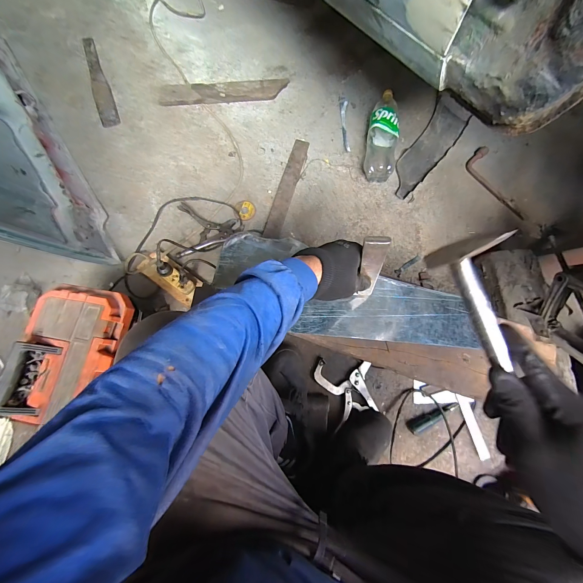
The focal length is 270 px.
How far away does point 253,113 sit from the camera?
38.02 inches

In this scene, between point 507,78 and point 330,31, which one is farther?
point 330,31

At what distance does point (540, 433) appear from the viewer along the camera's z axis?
0.227 m

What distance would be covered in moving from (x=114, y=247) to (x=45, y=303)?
31.0 centimetres

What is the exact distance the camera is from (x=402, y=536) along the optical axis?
0.413 meters

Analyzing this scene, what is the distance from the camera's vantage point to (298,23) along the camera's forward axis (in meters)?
1.064

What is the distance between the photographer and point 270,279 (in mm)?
313

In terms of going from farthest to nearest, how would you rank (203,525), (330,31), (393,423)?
1. (330,31)
2. (393,423)
3. (203,525)

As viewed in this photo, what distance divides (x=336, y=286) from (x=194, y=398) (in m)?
0.223

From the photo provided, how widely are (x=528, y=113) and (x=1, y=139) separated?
3.885 feet

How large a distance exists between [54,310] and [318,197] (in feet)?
2.477

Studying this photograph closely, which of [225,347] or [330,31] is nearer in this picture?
[225,347]

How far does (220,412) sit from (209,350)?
0.216 ft

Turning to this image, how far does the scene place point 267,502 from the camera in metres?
0.356

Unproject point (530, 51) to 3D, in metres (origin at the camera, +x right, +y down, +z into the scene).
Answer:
(0.306, -0.308, 0.346)

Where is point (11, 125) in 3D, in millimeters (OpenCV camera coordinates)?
(-824, -487, 794)

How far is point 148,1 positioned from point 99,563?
66.47 inches

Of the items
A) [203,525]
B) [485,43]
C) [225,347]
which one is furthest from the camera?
[485,43]

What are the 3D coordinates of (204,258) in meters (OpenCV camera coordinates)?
(-0.268, -0.102, 0.827)

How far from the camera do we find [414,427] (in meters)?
0.734

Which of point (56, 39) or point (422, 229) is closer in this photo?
point (422, 229)

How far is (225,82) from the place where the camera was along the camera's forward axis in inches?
38.26

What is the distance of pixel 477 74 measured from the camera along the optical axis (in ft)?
1.323
